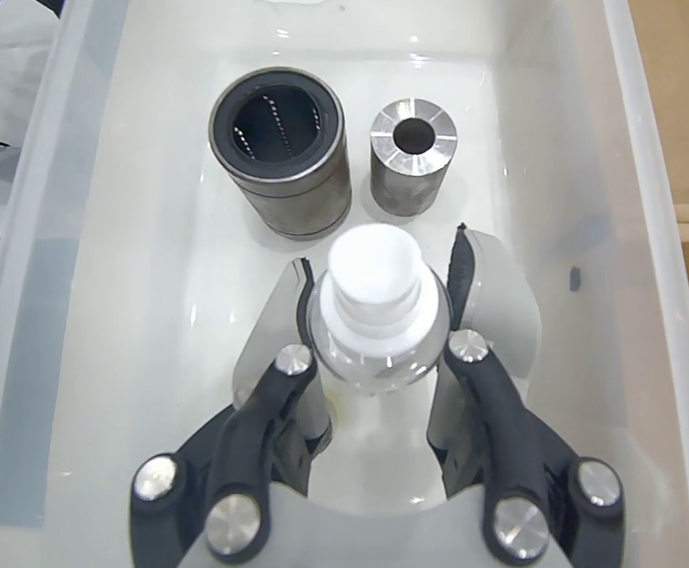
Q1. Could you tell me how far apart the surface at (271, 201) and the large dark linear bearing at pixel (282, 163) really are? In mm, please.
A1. 19 mm.

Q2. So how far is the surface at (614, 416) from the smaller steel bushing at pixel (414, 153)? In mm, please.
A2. 132 mm.

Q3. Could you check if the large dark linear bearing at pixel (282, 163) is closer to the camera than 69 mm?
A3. No.

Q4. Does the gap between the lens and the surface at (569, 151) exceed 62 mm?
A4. Yes.

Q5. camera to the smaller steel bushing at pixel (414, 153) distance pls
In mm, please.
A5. 173 mm.

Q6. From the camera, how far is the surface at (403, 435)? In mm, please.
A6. 188 mm.

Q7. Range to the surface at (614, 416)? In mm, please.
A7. 118 mm.

